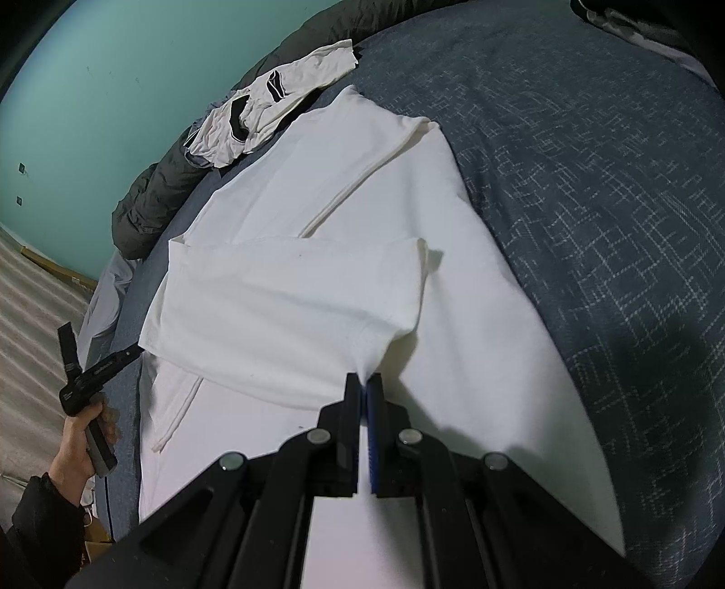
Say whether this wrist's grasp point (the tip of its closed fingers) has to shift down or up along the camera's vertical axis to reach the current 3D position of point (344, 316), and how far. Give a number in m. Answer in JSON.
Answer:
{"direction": "up", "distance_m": 0.035}

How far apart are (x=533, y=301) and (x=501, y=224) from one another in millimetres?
45

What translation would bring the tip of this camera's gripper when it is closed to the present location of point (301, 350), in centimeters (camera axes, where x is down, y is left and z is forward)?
(-1.6, 3.5, 2.3)

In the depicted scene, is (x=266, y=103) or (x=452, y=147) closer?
(x=452, y=147)

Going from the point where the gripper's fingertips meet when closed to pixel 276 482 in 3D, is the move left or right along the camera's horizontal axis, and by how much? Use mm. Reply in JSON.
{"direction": "left", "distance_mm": 22}

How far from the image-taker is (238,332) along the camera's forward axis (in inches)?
7.75

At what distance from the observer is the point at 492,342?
9.5 cm

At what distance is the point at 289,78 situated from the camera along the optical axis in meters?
0.462

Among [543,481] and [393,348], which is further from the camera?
[393,348]

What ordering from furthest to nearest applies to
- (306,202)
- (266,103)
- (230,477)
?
(266,103)
(306,202)
(230,477)

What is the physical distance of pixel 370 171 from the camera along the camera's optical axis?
18.4 cm

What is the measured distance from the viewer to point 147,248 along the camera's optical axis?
0.787 meters

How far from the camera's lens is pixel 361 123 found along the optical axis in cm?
21.3

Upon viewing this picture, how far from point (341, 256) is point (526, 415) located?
127 millimetres

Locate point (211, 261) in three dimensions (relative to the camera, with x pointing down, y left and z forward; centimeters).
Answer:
(-6.0, 17.2, 28.2)

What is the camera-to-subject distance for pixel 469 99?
165 millimetres

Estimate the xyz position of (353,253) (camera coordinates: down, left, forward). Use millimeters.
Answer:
(-35, 5, 156)

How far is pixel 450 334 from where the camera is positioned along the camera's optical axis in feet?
0.353

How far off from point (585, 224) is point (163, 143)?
4.475 feet

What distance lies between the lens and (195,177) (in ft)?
2.186

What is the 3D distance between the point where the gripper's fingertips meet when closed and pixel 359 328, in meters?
0.030

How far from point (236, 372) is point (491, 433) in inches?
6.61

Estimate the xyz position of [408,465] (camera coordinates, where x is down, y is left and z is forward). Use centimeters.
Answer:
(4.3, -1.3, 7.1)

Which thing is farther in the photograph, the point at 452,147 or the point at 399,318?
the point at 452,147

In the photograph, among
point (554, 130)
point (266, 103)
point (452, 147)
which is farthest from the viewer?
point (266, 103)

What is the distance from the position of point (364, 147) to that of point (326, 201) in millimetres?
59

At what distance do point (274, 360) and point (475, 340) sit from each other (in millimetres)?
117
